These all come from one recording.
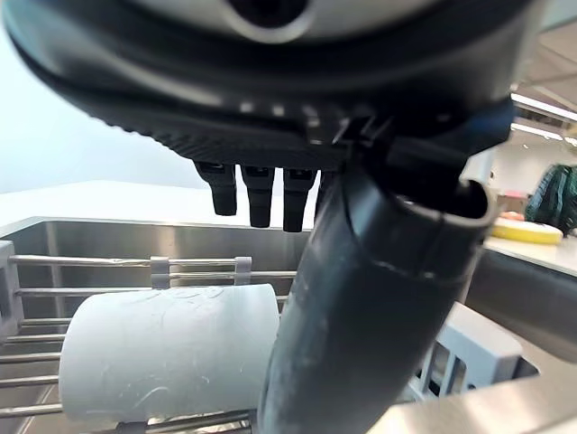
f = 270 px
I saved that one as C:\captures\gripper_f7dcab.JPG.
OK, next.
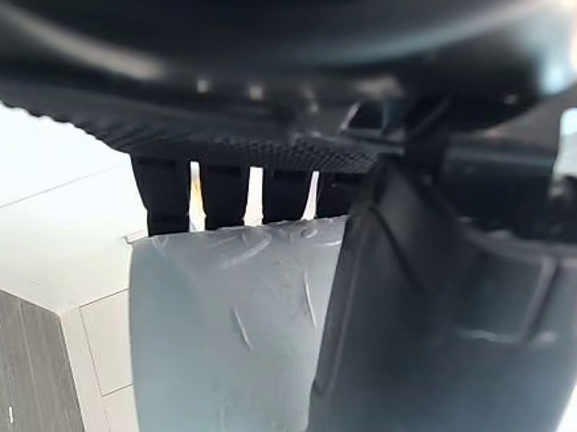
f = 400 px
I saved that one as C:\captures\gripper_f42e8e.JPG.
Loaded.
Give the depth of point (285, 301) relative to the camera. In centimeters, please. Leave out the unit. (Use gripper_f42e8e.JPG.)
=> 10.9
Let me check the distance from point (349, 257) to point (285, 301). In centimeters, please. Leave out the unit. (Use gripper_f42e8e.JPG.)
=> 4.5
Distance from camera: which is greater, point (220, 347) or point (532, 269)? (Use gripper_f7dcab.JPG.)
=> point (532, 269)
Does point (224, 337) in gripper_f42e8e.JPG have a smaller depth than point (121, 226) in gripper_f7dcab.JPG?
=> Yes.
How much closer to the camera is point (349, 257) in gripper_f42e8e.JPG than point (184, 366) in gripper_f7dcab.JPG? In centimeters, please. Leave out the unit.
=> 7.6
